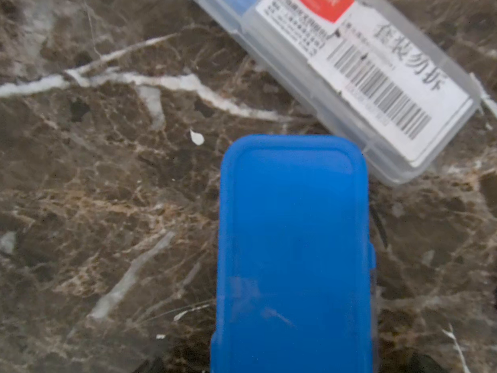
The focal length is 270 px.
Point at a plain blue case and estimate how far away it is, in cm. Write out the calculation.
Position in the image: (291, 348)
Opposite edges: (217, 297), (370, 297)
Apparent span = 370 - 217 = 153 px
True span ≈ 4.6 cm
Depth = focal length × true span / apparent span = 270 × 4.6 / 153 = 8.1 cm
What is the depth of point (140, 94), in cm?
11.0
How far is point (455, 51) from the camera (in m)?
0.111
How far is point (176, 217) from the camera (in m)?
0.105
